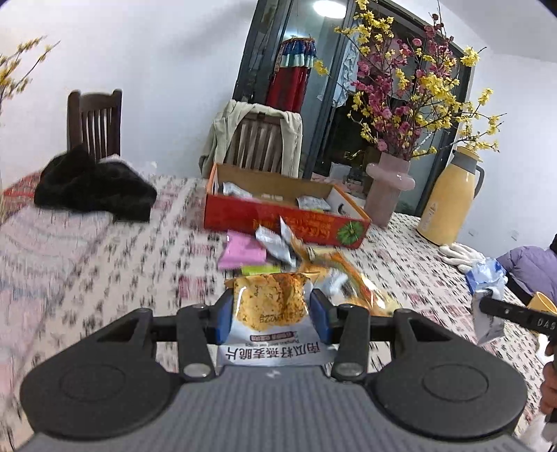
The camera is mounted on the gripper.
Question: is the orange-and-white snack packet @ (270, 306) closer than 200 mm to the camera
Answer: yes

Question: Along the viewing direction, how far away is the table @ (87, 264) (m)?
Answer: 0.292 m

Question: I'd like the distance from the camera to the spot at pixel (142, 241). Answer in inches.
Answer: 14.8 in

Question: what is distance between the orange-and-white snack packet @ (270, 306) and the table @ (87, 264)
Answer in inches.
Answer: 11.9 in

